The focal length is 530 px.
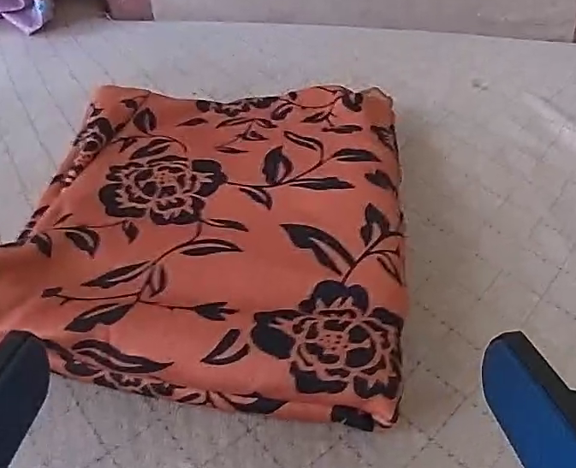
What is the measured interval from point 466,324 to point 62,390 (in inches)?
9.49

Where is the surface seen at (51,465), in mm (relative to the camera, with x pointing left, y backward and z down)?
(119, -237, 124)

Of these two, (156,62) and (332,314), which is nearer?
(332,314)

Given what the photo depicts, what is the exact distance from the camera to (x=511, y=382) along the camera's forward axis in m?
0.100

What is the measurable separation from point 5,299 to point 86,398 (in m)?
0.070

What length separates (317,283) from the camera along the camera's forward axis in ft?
0.918

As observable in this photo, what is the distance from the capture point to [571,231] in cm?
37.2

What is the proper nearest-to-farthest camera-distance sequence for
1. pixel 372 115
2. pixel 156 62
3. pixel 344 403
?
pixel 344 403 < pixel 372 115 < pixel 156 62

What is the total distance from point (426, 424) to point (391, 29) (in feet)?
1.854

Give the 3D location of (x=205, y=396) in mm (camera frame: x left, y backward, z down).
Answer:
(41, -259, 83)

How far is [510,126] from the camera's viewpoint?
0.480m

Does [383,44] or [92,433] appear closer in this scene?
[92,433]

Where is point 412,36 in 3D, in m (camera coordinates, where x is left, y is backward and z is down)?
(-0.163, -0.635, -0.250)

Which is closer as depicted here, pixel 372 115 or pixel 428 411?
pixel 428 411

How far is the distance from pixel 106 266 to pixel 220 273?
0.064 m

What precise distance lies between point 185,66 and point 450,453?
1.583 ft

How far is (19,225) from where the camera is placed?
1.217 feet

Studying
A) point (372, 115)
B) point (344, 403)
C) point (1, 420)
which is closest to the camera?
point (1, 420)

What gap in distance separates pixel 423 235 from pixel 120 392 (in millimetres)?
229

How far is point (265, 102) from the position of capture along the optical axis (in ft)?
1.380

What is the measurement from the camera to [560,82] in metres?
0.553

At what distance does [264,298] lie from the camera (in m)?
0.271

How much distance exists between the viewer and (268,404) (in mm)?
253
